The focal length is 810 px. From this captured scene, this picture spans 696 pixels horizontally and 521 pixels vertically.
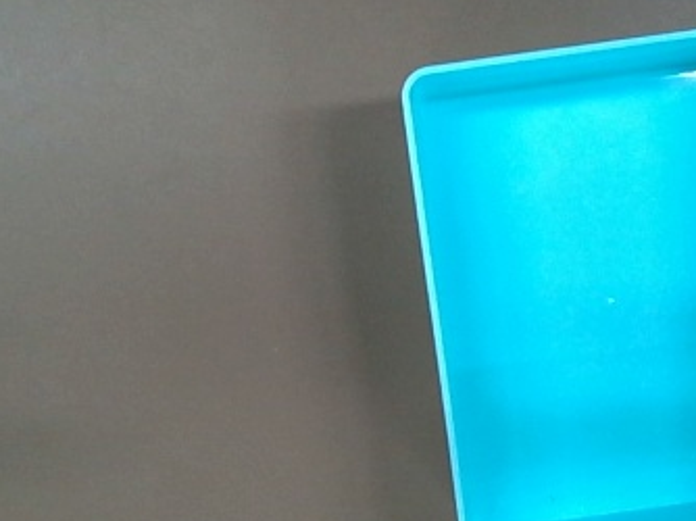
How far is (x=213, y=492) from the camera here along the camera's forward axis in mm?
554

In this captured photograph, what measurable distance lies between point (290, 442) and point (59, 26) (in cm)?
30.5

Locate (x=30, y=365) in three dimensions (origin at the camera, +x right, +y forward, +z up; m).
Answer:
(-0.211, 0.547, -0.071)

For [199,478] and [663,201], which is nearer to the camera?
[663,201]

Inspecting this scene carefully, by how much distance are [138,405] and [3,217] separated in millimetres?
150

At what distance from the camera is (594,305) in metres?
0.519

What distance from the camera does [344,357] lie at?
0.535 m

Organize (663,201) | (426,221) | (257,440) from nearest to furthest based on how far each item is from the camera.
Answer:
(426,221)
(663,201)
(257,440)

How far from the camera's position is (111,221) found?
531mm

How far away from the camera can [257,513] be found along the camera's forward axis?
554 millimetres

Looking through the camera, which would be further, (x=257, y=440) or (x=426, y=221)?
(x=257, y=440)

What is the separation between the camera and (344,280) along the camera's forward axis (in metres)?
0.528

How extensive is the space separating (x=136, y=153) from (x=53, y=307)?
0.117 metres

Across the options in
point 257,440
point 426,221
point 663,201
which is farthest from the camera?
point 257,440

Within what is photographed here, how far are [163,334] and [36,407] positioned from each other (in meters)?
0.102

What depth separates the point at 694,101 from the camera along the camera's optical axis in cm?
49.8

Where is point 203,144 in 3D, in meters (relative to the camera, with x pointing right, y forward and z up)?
(-0.091, 0.521, 0.073)

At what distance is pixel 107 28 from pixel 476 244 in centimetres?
26.8

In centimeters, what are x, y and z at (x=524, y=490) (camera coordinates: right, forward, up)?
(12.0, 53.8, -15.7)

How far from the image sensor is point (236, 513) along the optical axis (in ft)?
1.820

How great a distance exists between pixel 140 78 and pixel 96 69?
0.091ft

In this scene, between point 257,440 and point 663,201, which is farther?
point 257,440

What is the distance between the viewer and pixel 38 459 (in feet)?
1.825
